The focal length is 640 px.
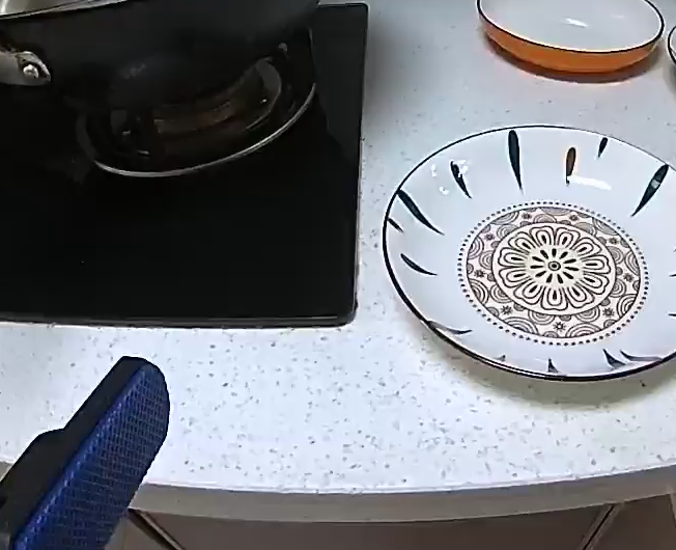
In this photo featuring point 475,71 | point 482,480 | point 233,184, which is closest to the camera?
point 482,480

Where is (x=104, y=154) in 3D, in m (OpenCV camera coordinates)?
(-0.193, -0.092, 0.493)

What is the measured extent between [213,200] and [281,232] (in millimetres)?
64

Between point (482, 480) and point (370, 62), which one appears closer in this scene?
point (482, 480)

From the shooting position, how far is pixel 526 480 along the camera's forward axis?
0.982 ft

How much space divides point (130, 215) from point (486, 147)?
26.0cm

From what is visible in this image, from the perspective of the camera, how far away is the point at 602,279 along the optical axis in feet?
1.213

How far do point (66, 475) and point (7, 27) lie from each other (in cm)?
33.1

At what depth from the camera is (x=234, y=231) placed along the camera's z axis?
0.430 meters

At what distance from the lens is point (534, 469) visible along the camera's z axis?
11.89 inches

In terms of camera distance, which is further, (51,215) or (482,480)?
(51,215)

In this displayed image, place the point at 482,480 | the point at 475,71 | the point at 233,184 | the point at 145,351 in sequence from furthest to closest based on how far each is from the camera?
1. the point at 475,71
2. the point at 233,184
3. the point at 145,351
4. the point at 482,480

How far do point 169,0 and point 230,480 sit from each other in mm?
261

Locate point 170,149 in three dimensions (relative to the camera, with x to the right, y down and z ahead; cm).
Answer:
(-13.0, -9.2, 47.5)

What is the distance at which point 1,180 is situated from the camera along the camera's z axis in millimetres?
497

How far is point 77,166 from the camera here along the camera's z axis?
496 mm

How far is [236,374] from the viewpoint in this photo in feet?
1.179

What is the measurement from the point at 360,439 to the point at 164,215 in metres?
0.220

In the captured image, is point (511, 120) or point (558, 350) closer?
point (558, 350)

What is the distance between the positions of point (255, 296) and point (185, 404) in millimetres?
81

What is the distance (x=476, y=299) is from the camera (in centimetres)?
37.2

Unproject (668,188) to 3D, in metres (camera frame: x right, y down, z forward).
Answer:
(0.216, -0.053, 0.379)

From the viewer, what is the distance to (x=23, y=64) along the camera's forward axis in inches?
13.24
